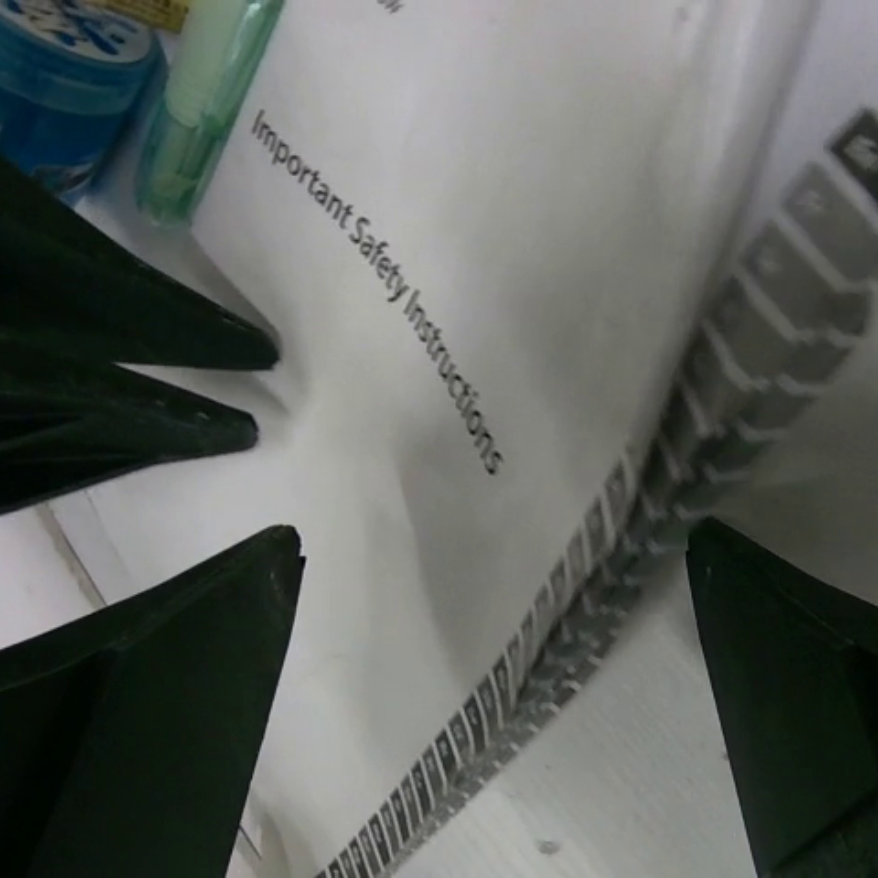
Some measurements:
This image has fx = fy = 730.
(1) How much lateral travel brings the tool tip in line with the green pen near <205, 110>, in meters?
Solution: Left by 0.084 meters
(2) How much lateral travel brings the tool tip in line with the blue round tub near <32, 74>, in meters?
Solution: Left by 0.127 meters
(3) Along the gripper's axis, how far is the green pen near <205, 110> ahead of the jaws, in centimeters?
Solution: About 12.3 centimeters
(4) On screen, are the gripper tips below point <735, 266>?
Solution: Yes
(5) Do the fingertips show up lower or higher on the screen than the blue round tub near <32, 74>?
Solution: Lower
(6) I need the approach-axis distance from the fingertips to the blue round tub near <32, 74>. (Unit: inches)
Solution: About 4.8 inches
